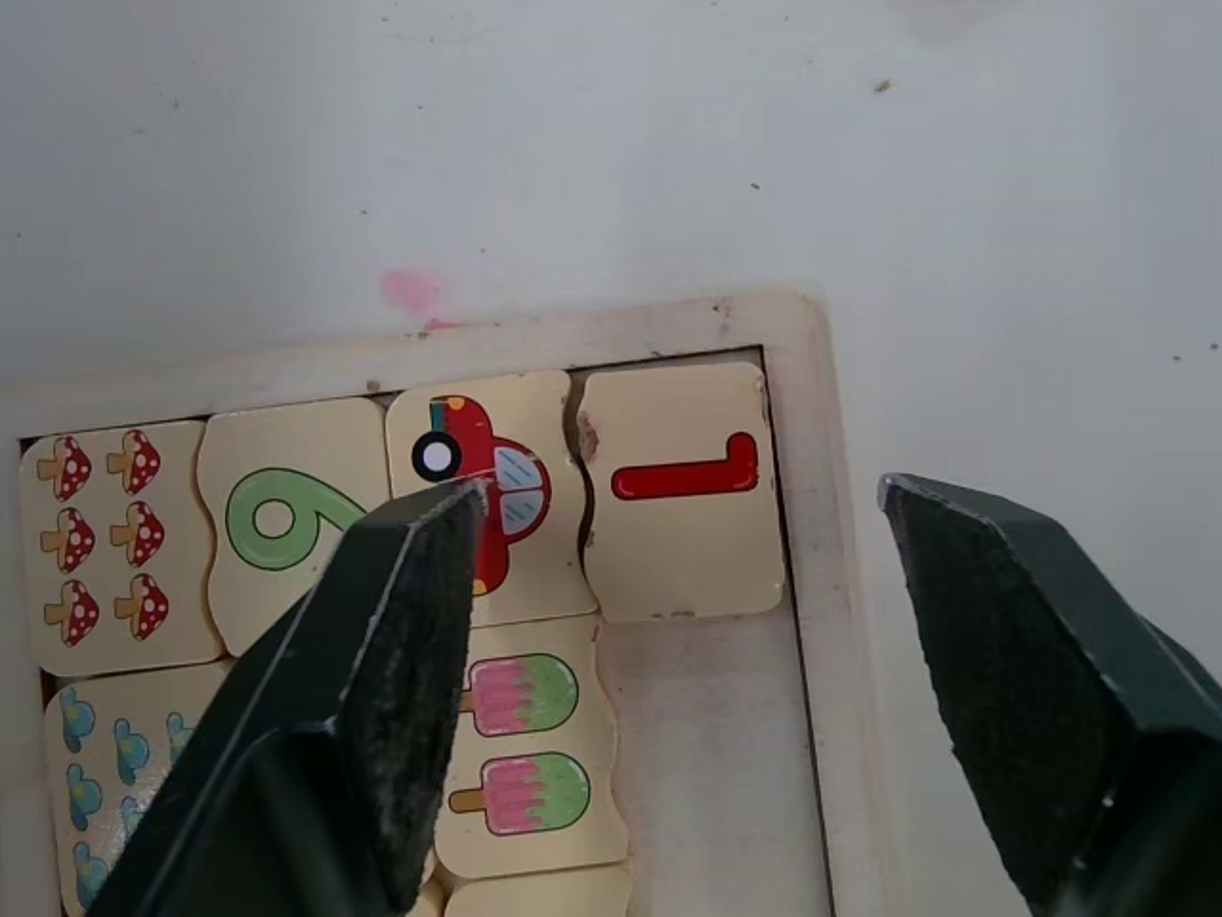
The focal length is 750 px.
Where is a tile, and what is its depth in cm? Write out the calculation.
Location: (676, 438)
Edge pixels: (671, 367), (688, 616)
Size in pixels = sqrt((688 - 671)^2 + (616 - 367)^2) = 250 px
True size ≈ 3.5 cm
Depth = focal length * true size / size in pixels = 750 * 3.5 / 250 = 10.5 cm
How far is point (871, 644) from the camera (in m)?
0.106
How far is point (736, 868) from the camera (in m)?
0.105
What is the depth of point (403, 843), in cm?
6.9
